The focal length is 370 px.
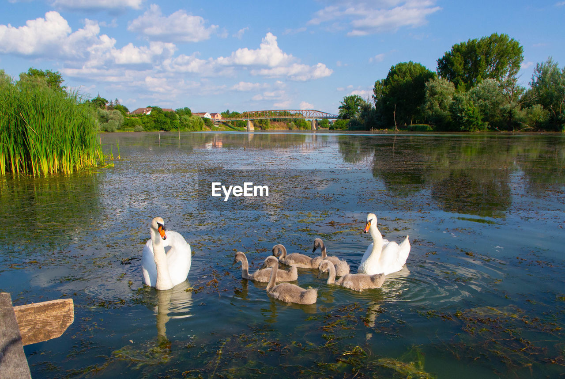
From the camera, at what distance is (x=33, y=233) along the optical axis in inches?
275

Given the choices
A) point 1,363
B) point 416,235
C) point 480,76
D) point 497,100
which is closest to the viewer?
point 1,363

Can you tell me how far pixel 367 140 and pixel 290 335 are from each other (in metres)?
37.2

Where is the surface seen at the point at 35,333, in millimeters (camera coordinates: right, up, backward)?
(-1527, -893, -2268)

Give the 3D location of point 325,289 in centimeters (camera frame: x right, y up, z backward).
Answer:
(59, -138, -503)

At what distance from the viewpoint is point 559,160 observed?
687 inches

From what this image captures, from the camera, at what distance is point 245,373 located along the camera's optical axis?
3254mm

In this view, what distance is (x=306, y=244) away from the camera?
6477mm

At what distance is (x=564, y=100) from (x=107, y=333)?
177 ft

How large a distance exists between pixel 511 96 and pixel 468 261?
53.7 metres

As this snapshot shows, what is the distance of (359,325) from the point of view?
13.2 feet

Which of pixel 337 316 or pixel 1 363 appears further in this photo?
pixel 337 316

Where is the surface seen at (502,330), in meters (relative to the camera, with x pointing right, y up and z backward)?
(2.32, -1.48, -3.85)

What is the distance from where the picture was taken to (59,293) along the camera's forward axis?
4.66 metres

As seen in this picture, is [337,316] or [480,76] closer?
[337,316]

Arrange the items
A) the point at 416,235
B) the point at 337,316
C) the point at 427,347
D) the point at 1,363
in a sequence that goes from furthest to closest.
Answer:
the point at 416,235, the point at 337,316, the point at 427,347, the point at 1,363

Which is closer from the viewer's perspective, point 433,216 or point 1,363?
point 1,363

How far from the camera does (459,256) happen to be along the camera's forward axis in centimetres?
584

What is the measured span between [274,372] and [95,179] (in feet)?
38.7

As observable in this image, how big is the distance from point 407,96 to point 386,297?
70541mm

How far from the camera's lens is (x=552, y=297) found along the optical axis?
4516 millimetres

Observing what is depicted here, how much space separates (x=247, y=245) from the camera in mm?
6469

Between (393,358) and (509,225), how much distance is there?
17.5 ft
